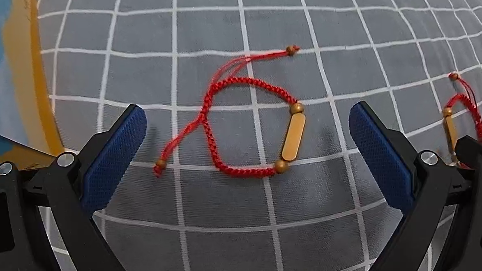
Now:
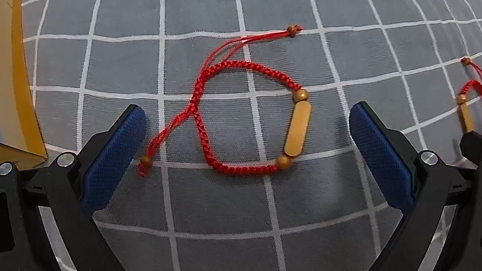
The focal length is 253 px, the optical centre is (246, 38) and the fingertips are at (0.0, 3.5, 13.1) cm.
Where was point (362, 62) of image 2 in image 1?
[353, 78]
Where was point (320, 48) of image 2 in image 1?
[315, 66]
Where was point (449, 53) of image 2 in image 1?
[437, 69]
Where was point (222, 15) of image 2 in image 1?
[228, 36]
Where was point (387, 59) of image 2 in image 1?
[376, 75]
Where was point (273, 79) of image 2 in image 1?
[272, 94]
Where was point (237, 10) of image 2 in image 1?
[242, 31]
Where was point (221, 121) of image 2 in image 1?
[227, 129]
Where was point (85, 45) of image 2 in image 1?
[103, 60]
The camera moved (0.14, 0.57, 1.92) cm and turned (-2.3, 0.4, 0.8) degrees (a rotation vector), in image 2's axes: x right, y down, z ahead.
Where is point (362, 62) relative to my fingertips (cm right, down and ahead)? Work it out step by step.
Match in image 1: (353, 78)
Lens distortion: small
Without the rotation = (353, 78) rotated by (2.3, -0.4, -0.8) degrees = (351, 66)
Disparity in x = 351 - 362 = -11 px
Pixels from centre = 351 - 246 = 105 px
Depth = (focal length * move right - pixels from centre * move ahead) / disparity = (253 * 0.14 - 105 * 1.92) / (-11) = (35.42 - 201.6) / (-11) = -166.18 / (-11) = 15.1 cm
Right of the camera ~ 7.5 cm
Down from the camera ~ 1.6 cm
From the fingertips = (right, down, depth) - fingertips = (7.5, 1.6, 15.1) - (0.0, 3.5, 13.1) = (7.5, -1.9, 2.0) cm
If I closed now, would that point be between the fingertips? no
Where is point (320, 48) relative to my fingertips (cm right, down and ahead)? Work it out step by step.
Match in image 1: (315, 66)
Lens distortion: small
Without the rotation = (315, 66) rotated by (2.3, -0.4, -0.8) degrees = (313, 55)
Disparity in x = 313 - 320 = -7 px, too small to triangulate
Depth ~ 15.0 cm
Right of the camera = (x - centre x) * depth / focal length = (320 - 246) * 15.0 / 253 = 4.4 cm
Down from the camera = (y - centre y) * depth / focal length = (48 - 38) * 15.0 / 253 = 0.6 cm
From the fingertips = (right, down, depth) - fingertips = (4.4, 0.6, 15.0) - (0.0, 3.5, 13.1) = (4.4, -2.9, 1.9) cm
If I closed now, would that point be between the fingertips? no
